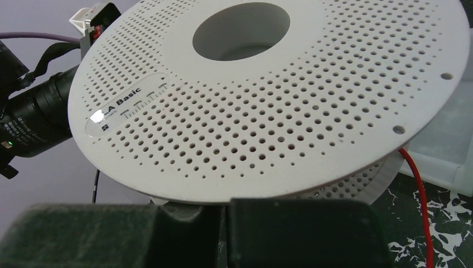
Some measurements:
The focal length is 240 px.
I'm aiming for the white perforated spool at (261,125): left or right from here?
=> right
